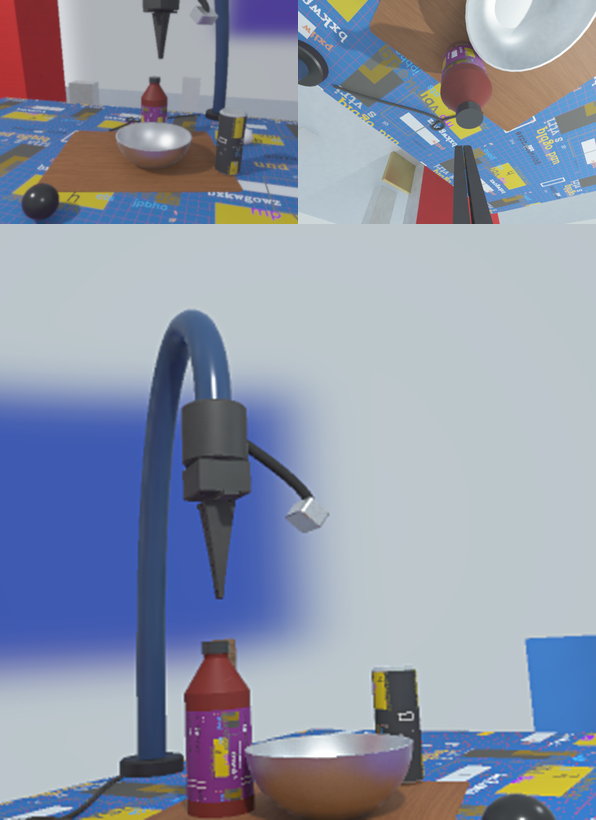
- measured depth of the bowl at x=525, y=30: 27 centimeters
- measured depth of the spot at pixel x=300, y=93: 141 centimeters
- measured depth of the spot at pixel x=571, y=171: 55 centimeters
- measured depth of the bottle at x=464, y=84: 19 centimeters
- measured depth of the spot at pixel x=344, y=107: 150 centimeters
- measured depth of the spot at pixel x=412, y=67: 32 centimeters
- distance between the bottle at x=464, y=84 and the bowl at x=525, y=30: 17 centimeters
- the spot at pixel x=374, y=216 distance from viewpoint: 213 centimeters
